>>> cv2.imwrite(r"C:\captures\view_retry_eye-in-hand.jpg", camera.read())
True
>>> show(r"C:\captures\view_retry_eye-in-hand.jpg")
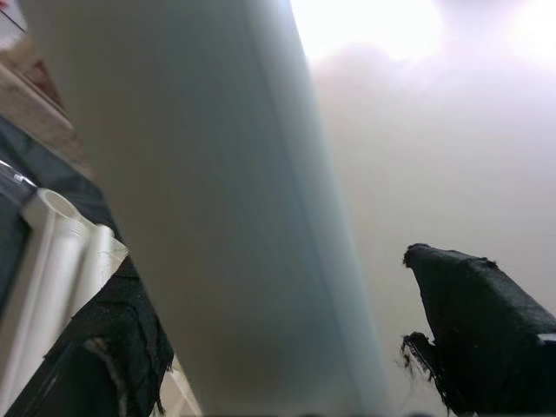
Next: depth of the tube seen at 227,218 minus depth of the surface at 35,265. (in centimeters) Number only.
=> -32.3
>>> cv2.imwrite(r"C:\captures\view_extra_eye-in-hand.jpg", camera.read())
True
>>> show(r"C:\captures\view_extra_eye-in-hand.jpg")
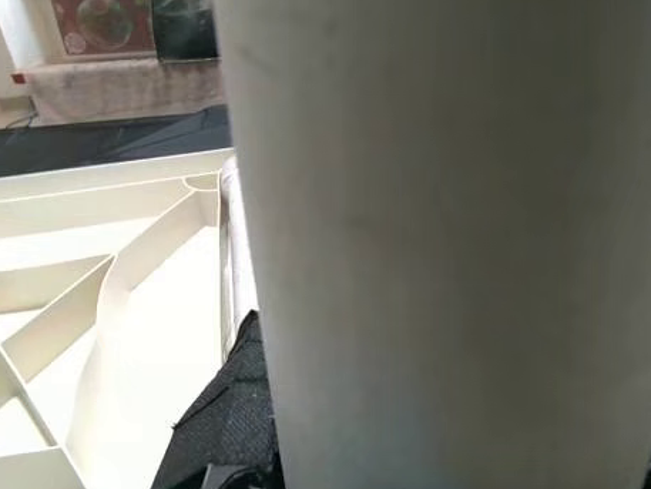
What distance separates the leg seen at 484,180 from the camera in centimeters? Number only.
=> 4.3
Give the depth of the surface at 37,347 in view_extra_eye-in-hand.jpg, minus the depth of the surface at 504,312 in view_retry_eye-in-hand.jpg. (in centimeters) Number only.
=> 28.1
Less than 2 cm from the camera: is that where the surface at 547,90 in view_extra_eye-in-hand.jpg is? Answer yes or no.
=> No.
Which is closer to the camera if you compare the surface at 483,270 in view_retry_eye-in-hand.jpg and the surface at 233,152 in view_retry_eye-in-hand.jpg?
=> surface at 233,152 in view_retry_eye-in-hand.jpg
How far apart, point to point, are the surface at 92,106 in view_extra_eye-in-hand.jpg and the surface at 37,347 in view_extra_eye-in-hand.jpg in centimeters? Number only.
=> 86.1
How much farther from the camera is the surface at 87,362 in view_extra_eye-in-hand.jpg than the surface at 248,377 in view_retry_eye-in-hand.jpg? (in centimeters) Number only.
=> 26.8
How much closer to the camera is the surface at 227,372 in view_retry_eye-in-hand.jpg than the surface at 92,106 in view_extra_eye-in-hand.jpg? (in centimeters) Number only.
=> 103.7
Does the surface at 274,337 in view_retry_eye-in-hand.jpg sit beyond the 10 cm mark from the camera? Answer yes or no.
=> No.
